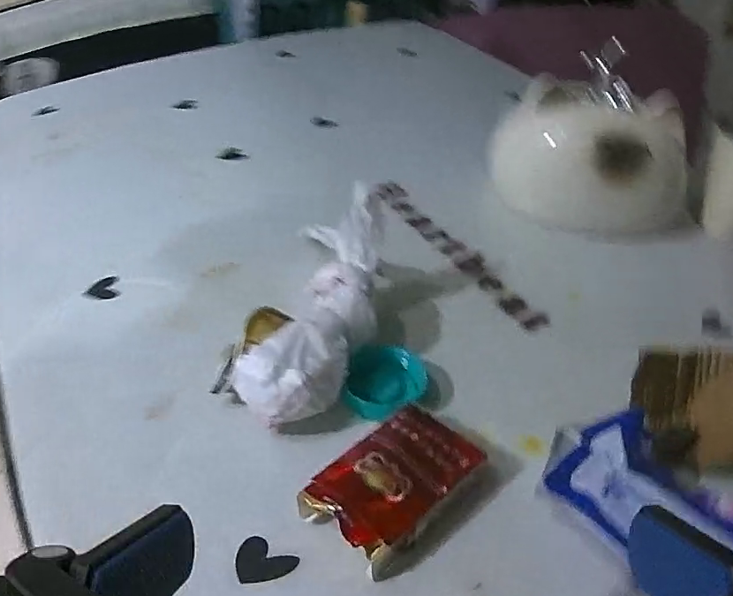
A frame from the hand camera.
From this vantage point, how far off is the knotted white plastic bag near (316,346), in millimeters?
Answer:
347 mm
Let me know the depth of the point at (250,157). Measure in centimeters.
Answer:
61.3 cm
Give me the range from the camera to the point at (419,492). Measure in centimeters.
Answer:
29.7 cm
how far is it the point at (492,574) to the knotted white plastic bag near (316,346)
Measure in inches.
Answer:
5.8 in
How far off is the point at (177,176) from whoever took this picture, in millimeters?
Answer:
582 mm
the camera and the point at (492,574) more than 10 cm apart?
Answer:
yes
